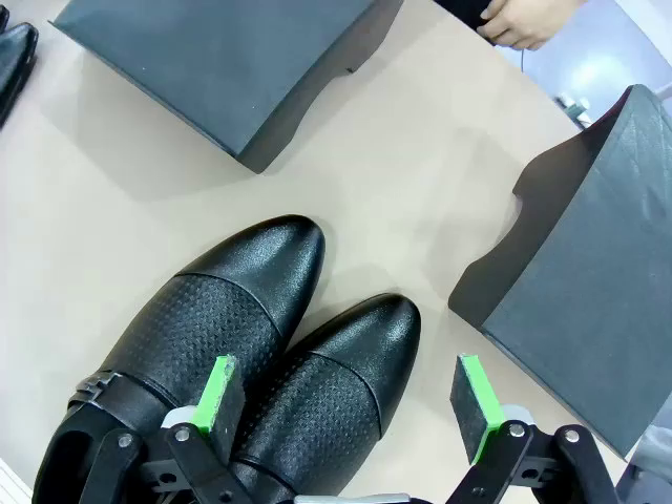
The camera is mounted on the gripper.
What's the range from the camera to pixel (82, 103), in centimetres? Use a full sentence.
The camera is separated from pixel (82, 103) by 24.8 cm.

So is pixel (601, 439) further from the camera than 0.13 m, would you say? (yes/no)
Yes.

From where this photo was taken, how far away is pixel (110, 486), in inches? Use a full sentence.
Looking through the camera, pixel (110, 486) is about 2.6 in away.

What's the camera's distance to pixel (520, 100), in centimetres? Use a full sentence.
Looking through the camera, pixel (520, 100) is about 32.2 cm away.

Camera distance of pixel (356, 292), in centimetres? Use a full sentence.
Relative to the camera, pixel (356, 292) sits at a depth of 26.5 cm.

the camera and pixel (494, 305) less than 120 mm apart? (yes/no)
No.

